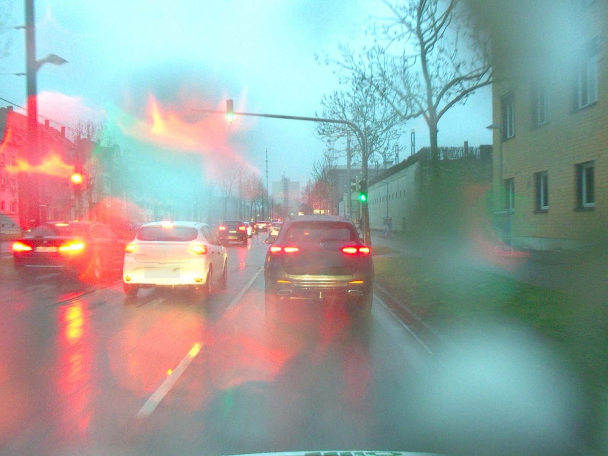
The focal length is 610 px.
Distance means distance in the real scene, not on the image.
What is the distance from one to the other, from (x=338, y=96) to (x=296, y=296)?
19.5 meters

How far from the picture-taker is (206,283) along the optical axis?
11.9m

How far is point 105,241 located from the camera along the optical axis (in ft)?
38.0

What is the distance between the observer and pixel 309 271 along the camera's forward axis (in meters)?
9.53

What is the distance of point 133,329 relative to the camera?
11.6m

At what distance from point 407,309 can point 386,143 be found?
18.3m

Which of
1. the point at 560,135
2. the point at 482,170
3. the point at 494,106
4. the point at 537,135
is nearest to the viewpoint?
the point at 560,135

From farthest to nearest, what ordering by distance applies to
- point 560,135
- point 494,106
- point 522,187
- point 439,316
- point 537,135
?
point 494,106 → point 522,187 → point 537,135 → point 560,135 → point 439,316

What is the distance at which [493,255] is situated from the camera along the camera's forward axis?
2208 cm

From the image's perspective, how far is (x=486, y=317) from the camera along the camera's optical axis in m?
8.67

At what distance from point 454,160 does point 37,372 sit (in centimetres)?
4456

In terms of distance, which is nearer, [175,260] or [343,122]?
[175,260]

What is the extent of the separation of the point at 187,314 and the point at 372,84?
8175mm

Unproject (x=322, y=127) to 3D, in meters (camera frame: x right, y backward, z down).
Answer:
(0.84, -28.17, -4.39)

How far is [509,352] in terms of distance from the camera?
6551 millimetres

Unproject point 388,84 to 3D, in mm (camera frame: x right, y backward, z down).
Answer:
(2357, -17086, -3812)

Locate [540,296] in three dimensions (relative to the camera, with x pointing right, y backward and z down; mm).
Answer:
(3934, -10110, 1080)

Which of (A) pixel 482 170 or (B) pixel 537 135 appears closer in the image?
(B) pixel 537 135

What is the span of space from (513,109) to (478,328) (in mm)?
22953

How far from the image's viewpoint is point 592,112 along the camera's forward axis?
19971 millimetres

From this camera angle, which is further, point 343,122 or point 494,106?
point 494,106

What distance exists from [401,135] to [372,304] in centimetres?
1993

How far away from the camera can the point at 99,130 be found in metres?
59.1
